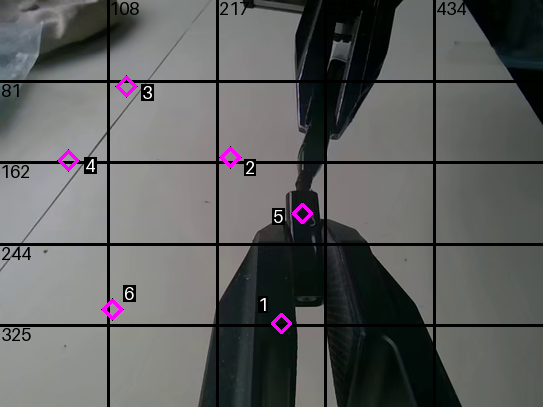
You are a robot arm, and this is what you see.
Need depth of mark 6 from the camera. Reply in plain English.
Relative to the camera, mark 6 sits at a depth of 17.5 centimeters.
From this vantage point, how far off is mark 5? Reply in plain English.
From the look of it, mark 5 is 9.8 centimeters from the camera.
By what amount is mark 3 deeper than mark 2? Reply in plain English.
Taking mark 2 as the reference, mark 3 is farther away by 7.1 centimeters.
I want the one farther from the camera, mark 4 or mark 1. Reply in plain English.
Ranking mark 4 and mark 1 by depth, the farther comes out as mark 4.
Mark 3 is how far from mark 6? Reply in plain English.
The vector from mark 6 to mark 3 has a length of 23.1 centimeters.
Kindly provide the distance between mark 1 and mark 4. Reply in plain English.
distance from mark 1 to mark 4 is roughly 25.8 centimeters
